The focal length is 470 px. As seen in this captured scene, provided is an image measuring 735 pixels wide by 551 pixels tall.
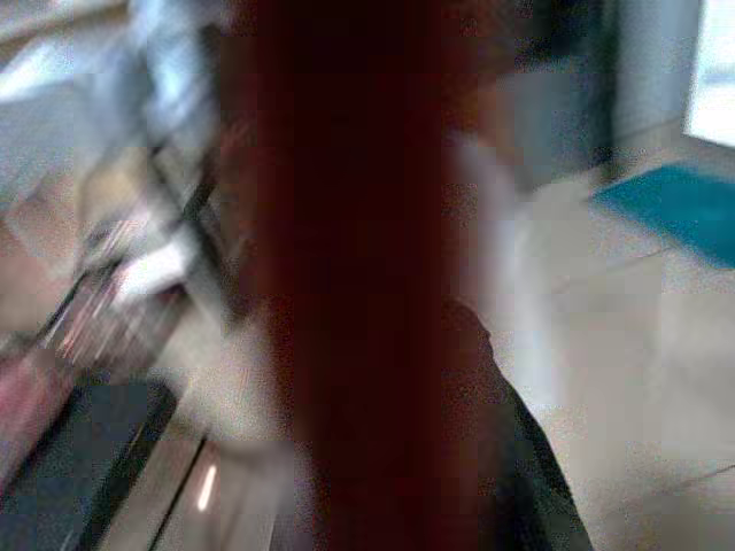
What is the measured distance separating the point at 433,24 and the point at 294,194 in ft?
0.140

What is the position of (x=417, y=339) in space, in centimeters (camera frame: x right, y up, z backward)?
(0.7, -1.0, -7.0)

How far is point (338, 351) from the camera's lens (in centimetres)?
6.8

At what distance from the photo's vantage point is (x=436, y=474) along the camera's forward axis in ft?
0.233

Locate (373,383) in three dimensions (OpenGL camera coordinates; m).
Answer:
(0.001, -0.017, -0.068)

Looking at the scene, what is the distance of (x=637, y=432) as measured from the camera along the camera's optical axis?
86.1 centimetres

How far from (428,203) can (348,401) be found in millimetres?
33

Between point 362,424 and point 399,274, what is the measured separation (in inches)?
0.90

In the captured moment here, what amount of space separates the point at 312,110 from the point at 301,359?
50 millimetres

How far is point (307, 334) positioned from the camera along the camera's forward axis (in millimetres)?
69

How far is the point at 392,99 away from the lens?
0.297ft

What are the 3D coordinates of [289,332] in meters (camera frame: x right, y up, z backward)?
(-0.012, -0.009, -0.070)

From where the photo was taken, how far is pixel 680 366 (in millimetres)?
933

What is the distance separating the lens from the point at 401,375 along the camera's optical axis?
69 millimetres

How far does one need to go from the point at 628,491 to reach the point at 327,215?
926 millimetres

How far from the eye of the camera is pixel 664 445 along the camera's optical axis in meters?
0.833

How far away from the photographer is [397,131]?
93mm

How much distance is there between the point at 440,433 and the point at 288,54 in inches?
2.96
